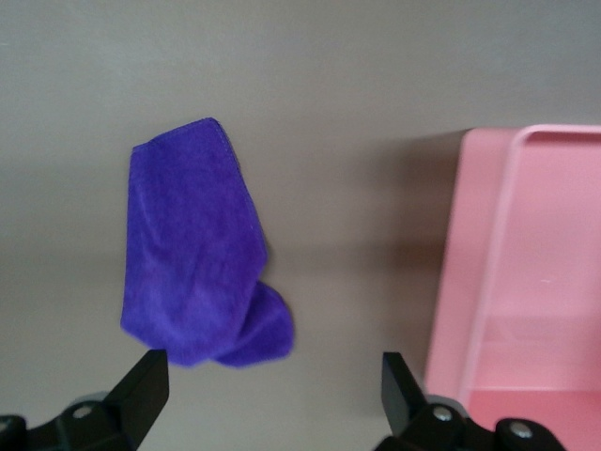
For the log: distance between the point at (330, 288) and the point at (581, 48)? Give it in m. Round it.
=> 0.32 m
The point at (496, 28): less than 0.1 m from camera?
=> nope
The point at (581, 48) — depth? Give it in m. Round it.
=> 0.31 m
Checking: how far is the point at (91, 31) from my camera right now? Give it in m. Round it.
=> 0.31 m
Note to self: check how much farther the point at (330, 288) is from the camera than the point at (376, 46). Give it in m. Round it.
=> 0.08 m
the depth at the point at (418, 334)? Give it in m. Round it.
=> 0.40 m
